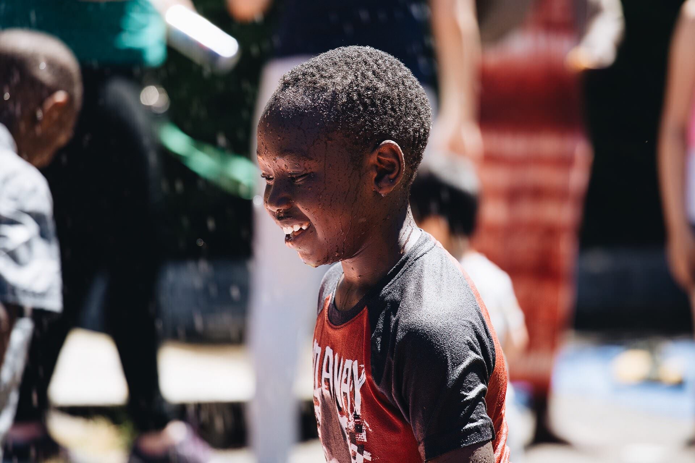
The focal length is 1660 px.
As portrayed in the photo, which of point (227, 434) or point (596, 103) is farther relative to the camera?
point (596, 103)

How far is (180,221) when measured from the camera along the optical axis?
1239cm

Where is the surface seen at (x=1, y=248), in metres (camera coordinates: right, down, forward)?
(-0.90, 0.04, 4.32)

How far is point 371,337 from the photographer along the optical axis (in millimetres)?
2969

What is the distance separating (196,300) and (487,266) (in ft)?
23.8

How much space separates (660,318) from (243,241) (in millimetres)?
3561

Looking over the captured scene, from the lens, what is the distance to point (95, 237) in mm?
6215

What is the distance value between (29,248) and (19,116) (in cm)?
71

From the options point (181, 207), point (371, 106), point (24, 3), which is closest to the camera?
point (371, 106)

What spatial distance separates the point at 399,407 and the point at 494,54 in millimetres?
6029

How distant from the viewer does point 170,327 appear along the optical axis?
40.3 feet

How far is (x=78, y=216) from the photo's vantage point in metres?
6.20

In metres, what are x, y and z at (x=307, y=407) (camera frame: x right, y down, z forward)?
(-0.22, 0.96, 9.06)

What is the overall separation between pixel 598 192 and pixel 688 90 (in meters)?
6.95

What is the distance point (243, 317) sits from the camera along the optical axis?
13172 millimetres

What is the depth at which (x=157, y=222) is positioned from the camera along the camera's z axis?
632 cm

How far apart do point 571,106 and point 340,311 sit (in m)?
5.67

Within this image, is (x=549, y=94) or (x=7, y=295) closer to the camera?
(x=7, y=295)

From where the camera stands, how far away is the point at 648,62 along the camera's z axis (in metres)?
13.9

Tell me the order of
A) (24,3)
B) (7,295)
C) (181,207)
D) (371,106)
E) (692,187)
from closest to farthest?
(371,106) < (7,295) < (24,3) < (692,187) < (181,207)

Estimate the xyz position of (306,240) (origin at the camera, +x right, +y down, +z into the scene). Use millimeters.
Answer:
(-76, 17, 3088)

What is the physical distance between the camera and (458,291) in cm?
297

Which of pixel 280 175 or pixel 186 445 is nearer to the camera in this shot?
pixel 280 175
